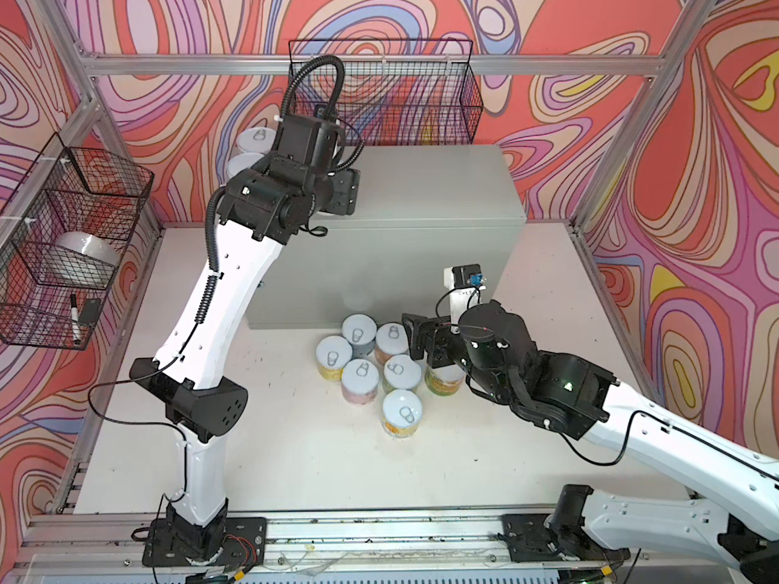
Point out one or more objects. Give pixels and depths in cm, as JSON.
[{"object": "aluminium base rail", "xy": [441, 560], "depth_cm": 73.5}]
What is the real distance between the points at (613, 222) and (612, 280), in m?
0.149
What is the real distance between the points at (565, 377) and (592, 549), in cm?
34.8
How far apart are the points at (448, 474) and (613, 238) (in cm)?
74.2
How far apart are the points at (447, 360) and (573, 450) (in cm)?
20.4
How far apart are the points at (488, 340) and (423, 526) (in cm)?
47.4
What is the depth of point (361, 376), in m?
0.884
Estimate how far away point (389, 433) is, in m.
0.864
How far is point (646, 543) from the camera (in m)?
0.562
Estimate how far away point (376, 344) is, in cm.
93.8
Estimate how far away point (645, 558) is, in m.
0.738
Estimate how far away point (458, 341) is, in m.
0.601
